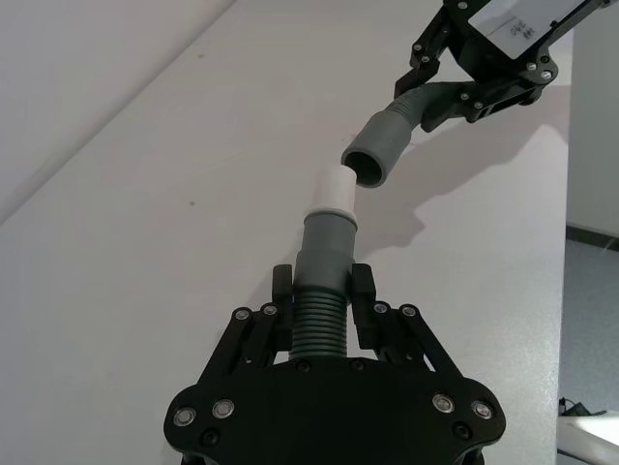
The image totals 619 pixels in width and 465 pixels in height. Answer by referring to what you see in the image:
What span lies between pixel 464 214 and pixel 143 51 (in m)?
0.426

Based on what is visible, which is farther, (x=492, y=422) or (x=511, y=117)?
(x=511, y=117)

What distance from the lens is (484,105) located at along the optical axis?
227 mm

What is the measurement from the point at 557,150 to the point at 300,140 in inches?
10.37

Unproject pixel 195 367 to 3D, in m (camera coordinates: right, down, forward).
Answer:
(-0.077, 0.091, 0.258)

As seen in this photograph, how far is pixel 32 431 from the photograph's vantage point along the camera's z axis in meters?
0.223

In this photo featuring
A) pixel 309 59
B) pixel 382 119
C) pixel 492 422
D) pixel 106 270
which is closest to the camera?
pixel 492 422

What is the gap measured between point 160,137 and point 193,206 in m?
0.117

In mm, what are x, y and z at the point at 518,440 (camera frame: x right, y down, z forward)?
(137, 134, 245)

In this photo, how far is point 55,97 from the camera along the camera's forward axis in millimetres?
373

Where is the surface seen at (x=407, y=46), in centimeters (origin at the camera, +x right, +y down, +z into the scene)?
(12.9, -24.4, 49.2)

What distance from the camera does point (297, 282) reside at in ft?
0.527

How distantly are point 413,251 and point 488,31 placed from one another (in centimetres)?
16.8

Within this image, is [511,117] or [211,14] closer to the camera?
[511,117]

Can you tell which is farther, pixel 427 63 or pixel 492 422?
pixel 427 63

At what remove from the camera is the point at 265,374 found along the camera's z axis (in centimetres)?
10.9

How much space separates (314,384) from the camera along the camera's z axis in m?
0.106

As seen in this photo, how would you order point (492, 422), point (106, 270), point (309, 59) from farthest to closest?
point (309, 59)
point (106, 270)
point (492, 422)

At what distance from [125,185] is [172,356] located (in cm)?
18.6

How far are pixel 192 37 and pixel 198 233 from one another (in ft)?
1.169

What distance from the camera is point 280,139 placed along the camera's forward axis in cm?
42.0

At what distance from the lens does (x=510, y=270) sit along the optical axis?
12.20 inches

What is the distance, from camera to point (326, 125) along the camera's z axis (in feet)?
1.404
